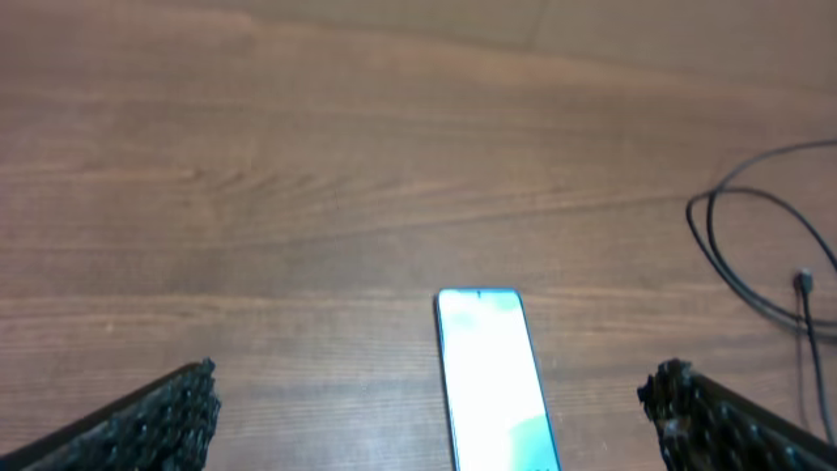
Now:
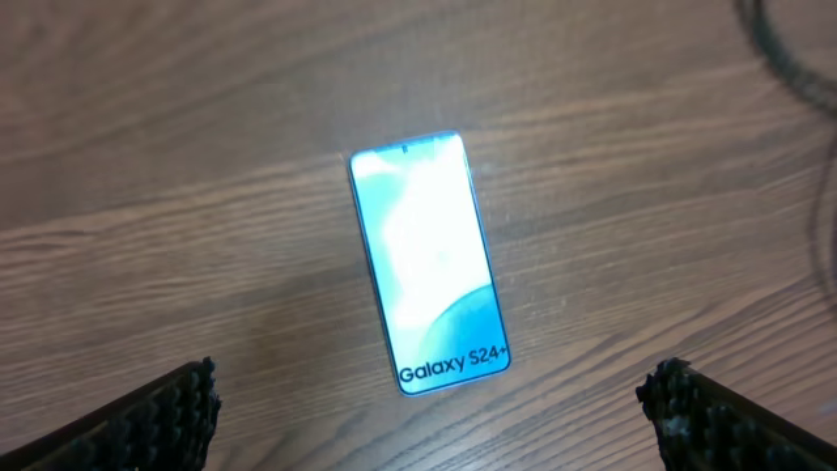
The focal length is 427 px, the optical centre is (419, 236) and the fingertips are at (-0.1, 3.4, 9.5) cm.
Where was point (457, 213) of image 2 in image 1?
[517, 351]
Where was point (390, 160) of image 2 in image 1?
[468, 300]
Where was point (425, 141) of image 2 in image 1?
[494, 291]
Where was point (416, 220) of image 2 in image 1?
[485, 350]
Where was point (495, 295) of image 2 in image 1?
[549, 429]
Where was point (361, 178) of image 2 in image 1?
[445, 310]
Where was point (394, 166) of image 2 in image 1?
[470, 305]
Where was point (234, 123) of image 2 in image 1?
[355, 256]
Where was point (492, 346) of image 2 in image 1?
[546, 468]
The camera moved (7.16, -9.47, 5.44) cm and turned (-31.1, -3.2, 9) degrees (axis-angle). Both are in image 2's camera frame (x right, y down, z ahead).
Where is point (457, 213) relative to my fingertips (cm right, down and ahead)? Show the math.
Match in image 1: (517, 351)
Lens distortion: small
Without the rotation = (517, 351) rotated by (31.1, 3.2, -9) degrees = (543, 95)
Shift in y = 95 - 213 = -118 px
Pixels from centre = 95 - 236 = -141 px
Depth = (focal length * move down - pixels from centre * move ahead) / shift = (427 * (-9.47) - (-141) * 5.44) / (-118) = (-4043.69 - (-767.04)) / (-118) = -3276.65 / (-118) = 27.8 cm
Right of the camera = (x - centre x) * depth / focal length = (457 - 419) * 27.8 / 427 = 2.5 cm
Down from the camera = (y - centre y) * depth / focal length = (213 - 236) * 27.8 / 427 = -1.5 cm
From the fingertips = (right, down, depth) - fingertips = (2.5, -1.5, 27.8) - (-0.1, 3.4, 9.5) = (2.6, -4.9, 18.3) cm
Would the fingertips close on that exact spot? no
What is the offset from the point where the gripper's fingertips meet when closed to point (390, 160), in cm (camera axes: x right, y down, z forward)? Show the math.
Match in image 1: (468, 300)
Lens distortion: small
Without the rotation = (468, 300) rotated by (31.1, 3.2, -9) degrees = (488, 47)
Shift in y = 47 - 160 = -113 px
Pixels from centre = 47 - 236 = -189 px
Depth = (focal length * move down - pixels from centre * move ahead) / shift = (427 * (-9.47) - (-189) * 5.44) / (-113) = (-4043.69 - (-1028.16)) / (-113) = -3015.53 / (-113) = 26.7 cm
Right of the camera = (x - centre x) * depth / focal length = (390 - 419) * 26.7 / 427 = -1.8 cm
Down from the camera = (y - centre y) * depth / focal length = (160 - 236) * 26.7 / 427 = -4.8 cm
From the fingertips = (right, down, depth) - fingertips = (-1.8, -4.8, 26.7) - (-0.1, 3.4, 9.5) = (-1.7, -8.2, 17.2) cm
Would the fingertips close on that exact spot? no
